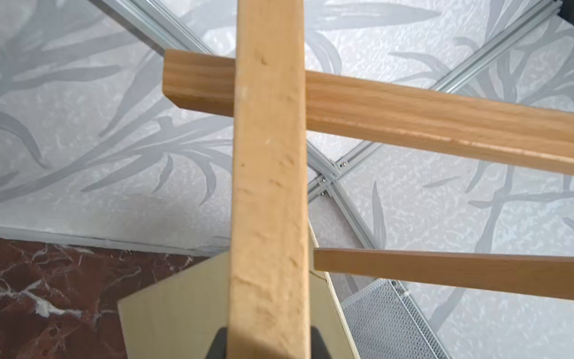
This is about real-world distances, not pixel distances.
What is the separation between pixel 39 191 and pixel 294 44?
51.2 centimetres

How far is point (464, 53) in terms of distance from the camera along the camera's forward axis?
0.698 meters

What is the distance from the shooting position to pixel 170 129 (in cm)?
46.9

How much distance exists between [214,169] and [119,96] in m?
0.240

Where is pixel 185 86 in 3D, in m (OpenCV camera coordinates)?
(-0.039, -0.033, 0.113)

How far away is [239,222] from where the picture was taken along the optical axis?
7.9cm

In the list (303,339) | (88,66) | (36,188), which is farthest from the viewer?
(36,188)

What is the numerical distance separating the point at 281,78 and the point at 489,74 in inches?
31.15

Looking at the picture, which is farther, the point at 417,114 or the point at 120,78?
the point at 120,78

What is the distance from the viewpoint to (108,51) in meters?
0.338

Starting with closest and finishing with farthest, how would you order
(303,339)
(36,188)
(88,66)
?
(303,339) → (88,66) → (36,188)

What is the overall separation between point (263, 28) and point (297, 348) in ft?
0.264

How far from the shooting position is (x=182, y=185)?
58.8cm

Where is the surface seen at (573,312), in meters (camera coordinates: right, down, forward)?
(0.486, 0.211, 0.565)

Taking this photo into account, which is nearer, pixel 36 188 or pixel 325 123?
pixel 325 123

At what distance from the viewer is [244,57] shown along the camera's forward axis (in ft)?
0.286

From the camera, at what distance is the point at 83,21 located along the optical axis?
11.98 inches

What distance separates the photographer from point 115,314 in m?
0.503

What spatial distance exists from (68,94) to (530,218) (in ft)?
2.615

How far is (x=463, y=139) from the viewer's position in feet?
0.365

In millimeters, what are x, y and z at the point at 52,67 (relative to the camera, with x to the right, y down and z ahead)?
(-264, -118, 323)

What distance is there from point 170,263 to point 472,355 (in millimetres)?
625
